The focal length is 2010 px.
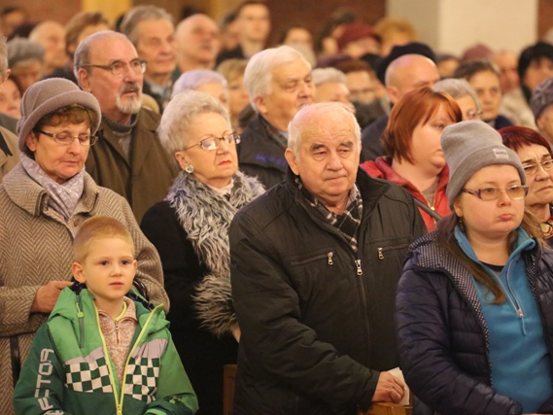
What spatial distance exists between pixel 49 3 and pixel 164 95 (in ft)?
31.8

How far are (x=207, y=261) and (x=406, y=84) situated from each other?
3.99m

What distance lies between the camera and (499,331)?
637 centimetres

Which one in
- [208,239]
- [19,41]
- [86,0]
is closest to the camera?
[208,239]

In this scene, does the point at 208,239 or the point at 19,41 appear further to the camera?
the point at 19,41

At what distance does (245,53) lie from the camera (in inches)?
680

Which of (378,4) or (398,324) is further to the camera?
(378,4)

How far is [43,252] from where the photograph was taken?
23.9ft

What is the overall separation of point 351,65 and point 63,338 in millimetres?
7503

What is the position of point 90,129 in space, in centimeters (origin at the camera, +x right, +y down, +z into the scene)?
(-72, -30, 779)

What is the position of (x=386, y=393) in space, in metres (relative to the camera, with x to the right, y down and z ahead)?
(0.38, 0.64, 6.92)

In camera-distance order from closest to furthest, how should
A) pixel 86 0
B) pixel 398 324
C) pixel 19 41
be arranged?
1. pixel 398 324
2. pixel 19 41
3. pixel 86 0

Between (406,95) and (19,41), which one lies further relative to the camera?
(19,41)

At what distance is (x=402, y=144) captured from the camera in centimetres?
870

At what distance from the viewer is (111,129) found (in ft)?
30.4

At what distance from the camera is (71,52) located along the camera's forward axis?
13577mm

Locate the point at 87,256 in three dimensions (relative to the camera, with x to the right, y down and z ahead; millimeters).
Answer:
(-654, 169, 6977)

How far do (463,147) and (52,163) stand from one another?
64.3 inches

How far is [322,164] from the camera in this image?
7299 millimetres

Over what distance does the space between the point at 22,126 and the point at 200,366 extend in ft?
4.31

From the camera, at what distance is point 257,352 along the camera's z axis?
23.3 ft

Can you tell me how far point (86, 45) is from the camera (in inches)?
384

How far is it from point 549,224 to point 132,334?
6.17ft
